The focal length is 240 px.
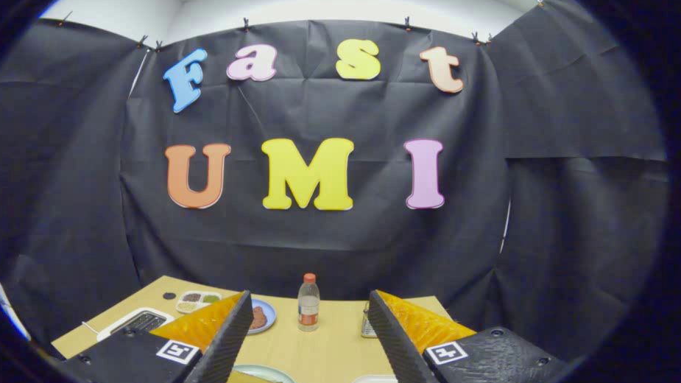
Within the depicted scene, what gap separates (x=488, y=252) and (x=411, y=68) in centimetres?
98.6

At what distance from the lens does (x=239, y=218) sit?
89.2 centimetres

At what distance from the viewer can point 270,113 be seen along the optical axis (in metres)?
0.881

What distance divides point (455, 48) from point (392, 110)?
22.28 inches

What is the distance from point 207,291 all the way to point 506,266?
1259 millimetres

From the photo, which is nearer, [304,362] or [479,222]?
[304,362]

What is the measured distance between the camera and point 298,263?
90.6cm

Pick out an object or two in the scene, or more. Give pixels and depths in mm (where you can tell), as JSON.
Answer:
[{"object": "white toaster", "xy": [135, 322]}, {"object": "divided condiment dish", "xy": [198, 300], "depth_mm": 635}, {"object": "wooden table", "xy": [323, 357], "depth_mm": 471}, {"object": "orange cap", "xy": [310, 278], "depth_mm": 575}]

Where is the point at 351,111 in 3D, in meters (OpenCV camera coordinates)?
(0.049, -0.362, 0.891)

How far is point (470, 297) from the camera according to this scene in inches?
35.56

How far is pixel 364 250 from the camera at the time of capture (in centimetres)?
91.7

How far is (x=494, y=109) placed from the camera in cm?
84.9

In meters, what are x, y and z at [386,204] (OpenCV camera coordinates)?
(0.181, 0.057, 0.910)

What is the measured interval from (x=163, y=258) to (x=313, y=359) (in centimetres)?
85.4

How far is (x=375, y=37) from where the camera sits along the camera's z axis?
0.865 m

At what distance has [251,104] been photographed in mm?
876
